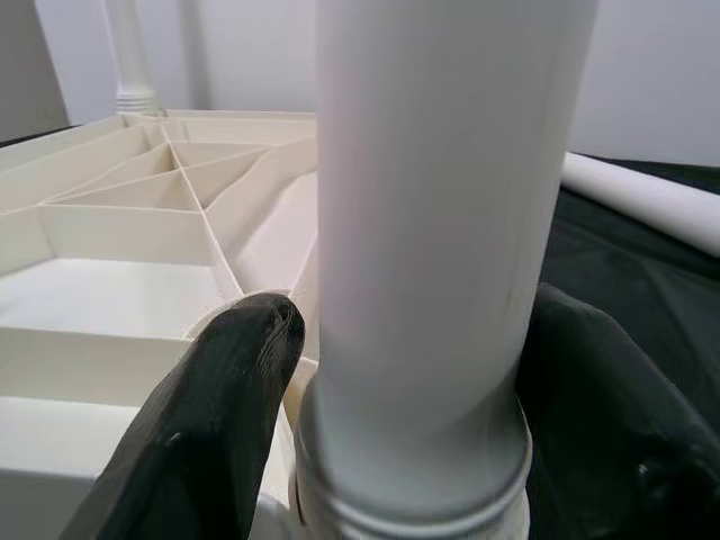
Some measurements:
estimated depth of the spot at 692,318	223 mm
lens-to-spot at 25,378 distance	161 mm
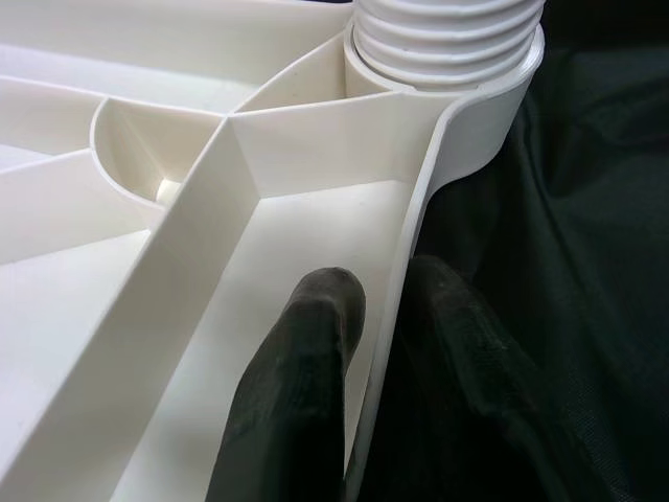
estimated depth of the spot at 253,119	135 mm
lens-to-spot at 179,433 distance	115 mm
